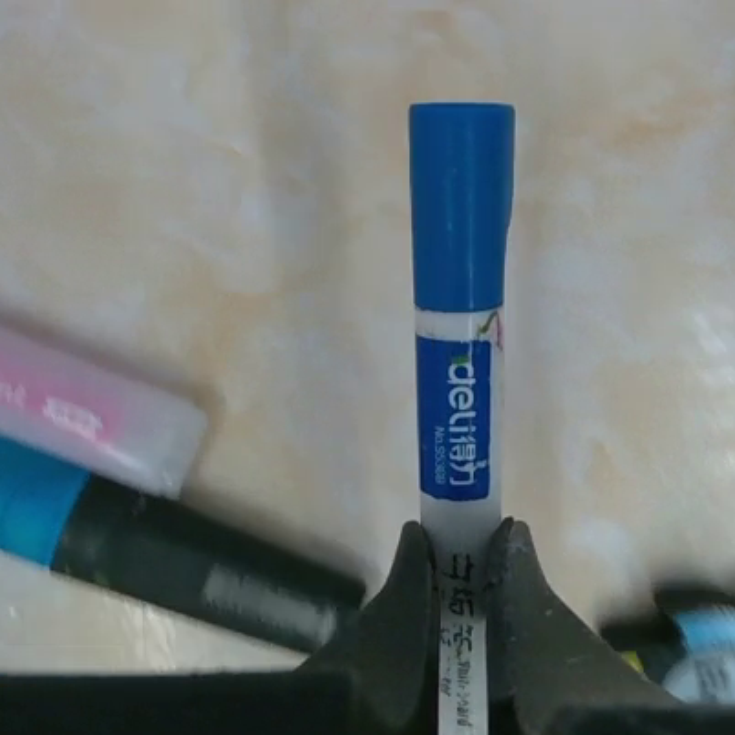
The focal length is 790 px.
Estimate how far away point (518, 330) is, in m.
0.198
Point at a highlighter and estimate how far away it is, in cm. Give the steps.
Pixel: (123, 540)
Endpoints: (124, 594), (160, 498)
Size in the image = √((160 - 124)² + (594 - 498)²) = 103 px
Real size ≈ 2.5 cm
Depth = focal length × real size / size in the image = 790 × 2.5 / 103 = 19.2 cm
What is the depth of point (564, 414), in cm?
20.3
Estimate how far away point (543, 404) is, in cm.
20.3
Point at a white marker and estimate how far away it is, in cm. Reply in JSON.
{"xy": [458, 132], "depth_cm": 11.4}
